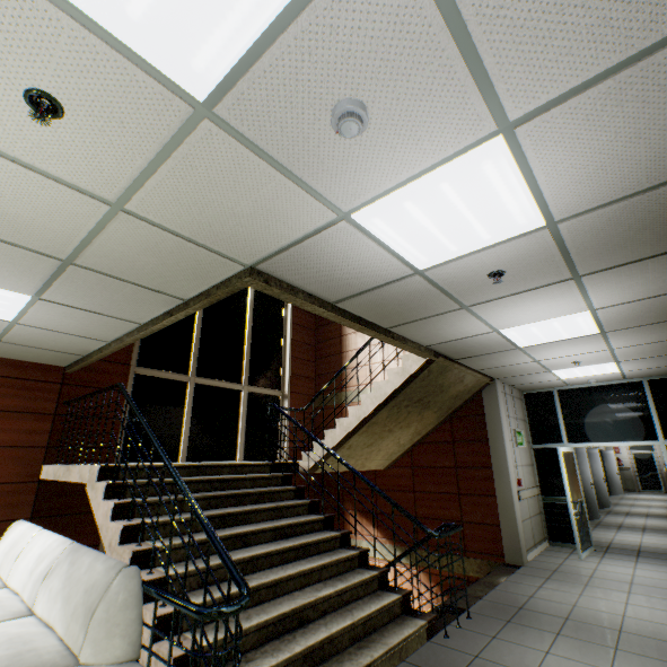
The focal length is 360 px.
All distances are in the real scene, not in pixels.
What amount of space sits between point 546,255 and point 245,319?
7635mm

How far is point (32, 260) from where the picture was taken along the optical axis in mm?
2850

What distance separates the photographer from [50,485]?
5.56 meters

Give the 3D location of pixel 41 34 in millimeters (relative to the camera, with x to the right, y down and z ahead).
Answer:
(-1078, -1102, 1357)

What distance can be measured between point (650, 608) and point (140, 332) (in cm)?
703

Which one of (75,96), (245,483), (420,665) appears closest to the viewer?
(75,96)

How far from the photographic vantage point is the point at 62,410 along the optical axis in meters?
5.89

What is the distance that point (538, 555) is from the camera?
678 cm

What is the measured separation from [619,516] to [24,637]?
14444 mm

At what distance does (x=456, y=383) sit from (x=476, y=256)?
13.5 feet

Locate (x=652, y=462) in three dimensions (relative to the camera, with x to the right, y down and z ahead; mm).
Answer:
(16572, 6683, 18505)

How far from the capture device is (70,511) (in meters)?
5.67

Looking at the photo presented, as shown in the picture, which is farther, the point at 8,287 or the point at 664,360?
the point at 664,360

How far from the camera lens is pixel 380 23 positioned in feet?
4.34

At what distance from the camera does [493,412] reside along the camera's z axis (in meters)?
7.09

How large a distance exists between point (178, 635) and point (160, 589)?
561 mm

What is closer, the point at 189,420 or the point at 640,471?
the point at 189,420

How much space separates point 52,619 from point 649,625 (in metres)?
5.83

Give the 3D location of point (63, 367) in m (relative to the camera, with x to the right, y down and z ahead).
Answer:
(-4.49, 0.57, 6.04)

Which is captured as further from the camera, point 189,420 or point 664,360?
point 189,420

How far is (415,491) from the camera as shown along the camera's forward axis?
25.5 feet

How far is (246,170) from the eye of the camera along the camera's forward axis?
1.99m

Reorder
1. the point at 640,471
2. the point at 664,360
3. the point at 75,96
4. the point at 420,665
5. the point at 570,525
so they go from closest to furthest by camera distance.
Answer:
the point at 75,96 → the point at 420,665 → the point at 664,360 → the point at 570,525 → the point at 640,471
